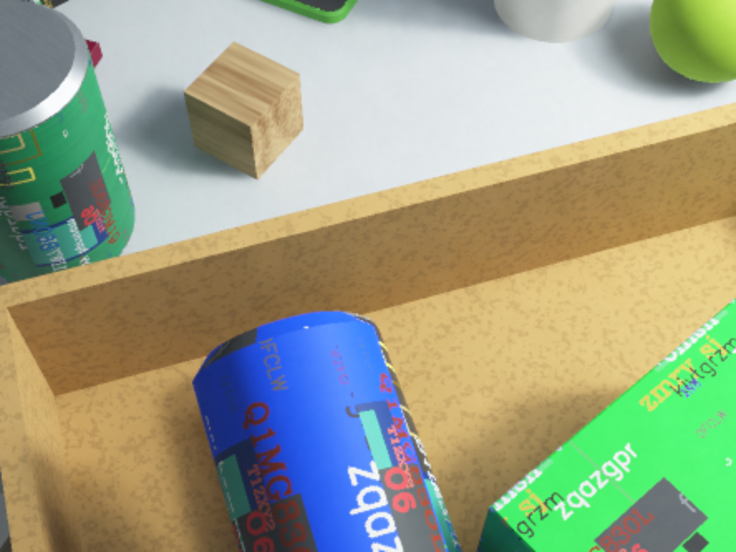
1. If I'm looking through this camera, how far away is the box @ [672, 489] (cm)? No need to be exact. Leave out the unit.
34
2. Need the closer of the block @ [244, 110] and the can @ [19, 136] to the camera.
can
3. Measure how far the block @ [244, 110] and the spot at pixel [693, 476] are from each other. In cm, please. No need to be exact. Leave out the unit.
26
4. The spot at pixel [647, 236] is how far from the camera (cm)? No need to be exact. Leave out the unit.
49
5. Please tell me whether the spot at pixel [483, 380] or the spot at pixel [592, 491] is farther from the camera.
spot at pixel [483, 380]
6. The spot at pixel [650, 189] vs the spot at pixel [693, 476]: is the first one farther from the camera? Return a boolean.
true
7. Please report the distance between the lens and the spot at pixel [481, 194]. In cm, please. No need to be exact. Leave out the unit.
42
